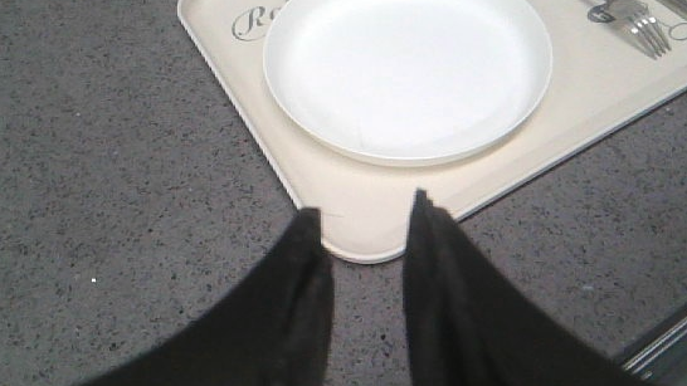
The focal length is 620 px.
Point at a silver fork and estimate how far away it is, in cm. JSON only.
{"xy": [625, 10], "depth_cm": 42.8}
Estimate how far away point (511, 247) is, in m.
0.319
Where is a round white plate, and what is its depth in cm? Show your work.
Location: (407, 62)
Edges: (264, 62), (551, 62)
Size in the image = 551 - 264 = 287 px
True size ~ 18.0 cm
Distance from the camera = focal length * true size / size in the image = 620 * 18.0 / 287 = 38.9 cm
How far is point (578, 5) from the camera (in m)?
0.438
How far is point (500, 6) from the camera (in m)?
0.432
